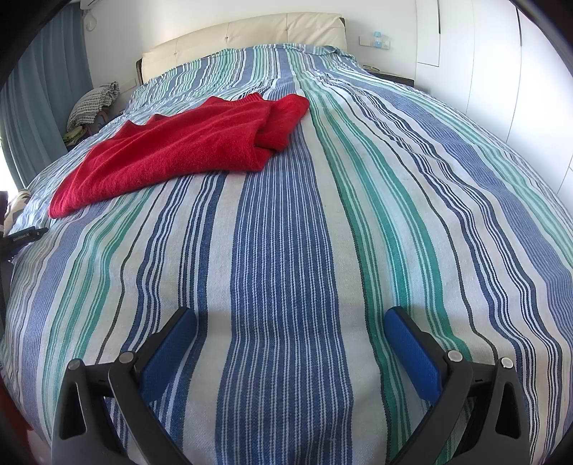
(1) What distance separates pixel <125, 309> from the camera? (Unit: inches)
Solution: 4 inches
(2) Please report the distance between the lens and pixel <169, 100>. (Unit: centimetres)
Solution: 79 centimetres
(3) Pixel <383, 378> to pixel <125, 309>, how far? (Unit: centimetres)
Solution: 14 centimetres
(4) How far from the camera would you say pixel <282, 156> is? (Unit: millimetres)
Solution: 178 millimetres
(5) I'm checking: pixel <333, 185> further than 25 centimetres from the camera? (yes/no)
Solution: No
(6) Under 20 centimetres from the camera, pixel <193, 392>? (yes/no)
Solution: Yes
